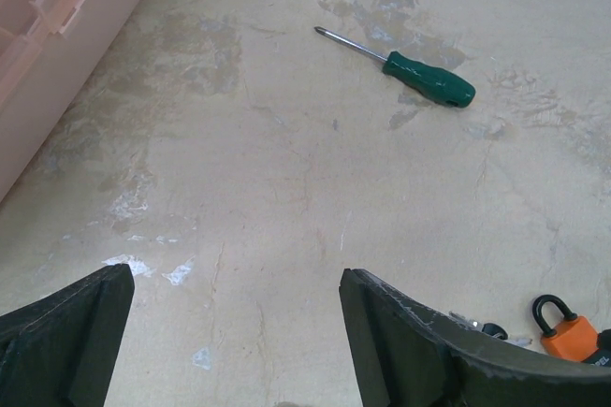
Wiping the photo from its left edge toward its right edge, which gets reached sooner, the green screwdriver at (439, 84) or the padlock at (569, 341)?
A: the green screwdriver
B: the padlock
A
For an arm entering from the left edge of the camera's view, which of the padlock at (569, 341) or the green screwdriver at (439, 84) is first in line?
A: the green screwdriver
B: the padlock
A
